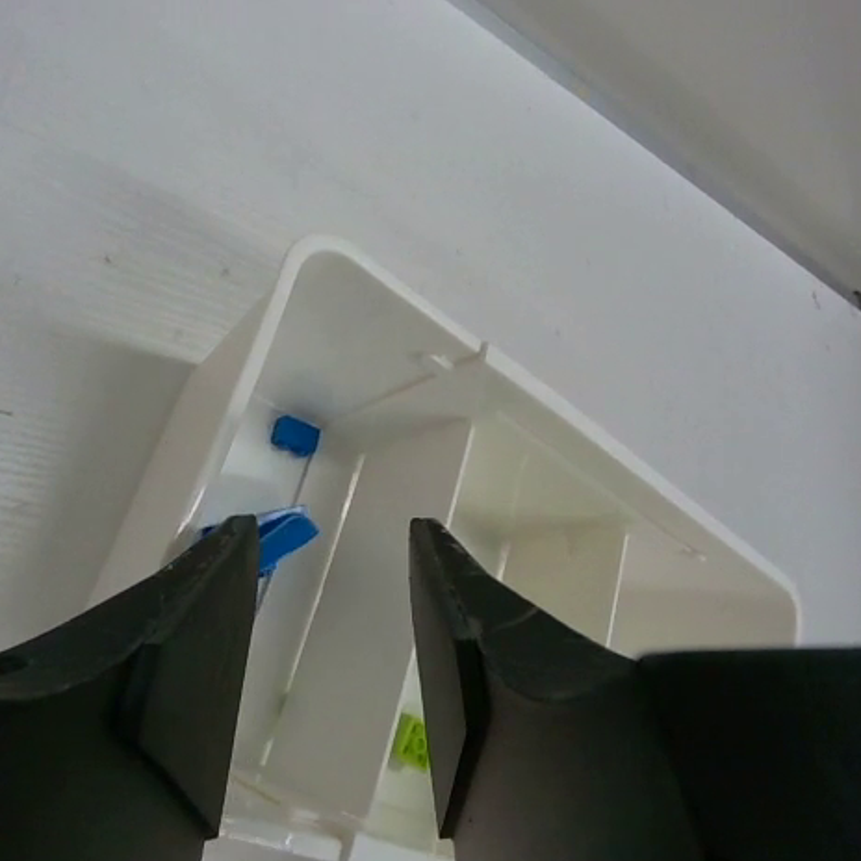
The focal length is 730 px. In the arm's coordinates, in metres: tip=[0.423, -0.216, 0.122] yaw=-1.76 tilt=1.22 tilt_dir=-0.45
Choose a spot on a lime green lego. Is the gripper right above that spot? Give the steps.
Lime green lego: at (411, 748)
Spot straight below the gripper: (152, 574)
Gap right in the image ≈ 0.097 m
Gap up in the image ≈ -0.062 m
Image right, in the arm's axes = (cos(yaw), sin(yaw)) = (cos(-1.76), sin(-1.76)) = (-0.188, -0.982)
Image up, in the arm's axes = (-sin(yaw), cos(yaw)) = (0.982, -0.188)
Move = gap right × image right + gap up × image up = 0.097 × (-0.188, -0.982) + (-0.062) × (0.982, -0.188) = (-0.079, -0.084) m
Target = tip + move = (0.423, -0.216) + (-0.079, -0.084) = (0.344, -0.300) m
Distance to move = √((-0.079)² + (-0.084)²) = 0.115 m
Lined up (within 0.02 m)? 0.115 ≥ 0.02, so no
